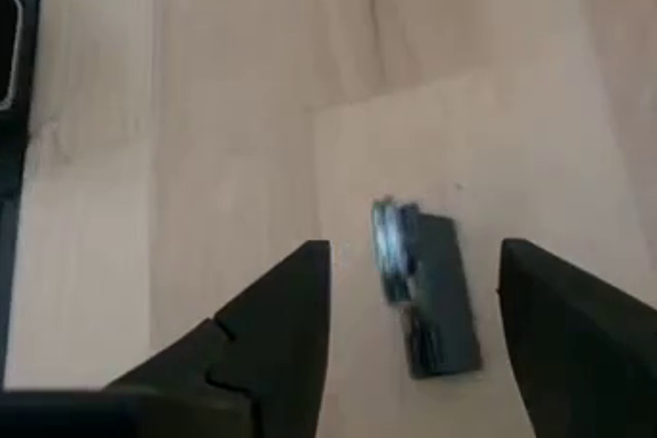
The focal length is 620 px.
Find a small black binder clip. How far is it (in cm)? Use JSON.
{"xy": [423, 289], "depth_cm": 12.6}
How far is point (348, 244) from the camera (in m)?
0.144
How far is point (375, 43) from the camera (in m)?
0.160
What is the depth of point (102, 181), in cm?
17.3
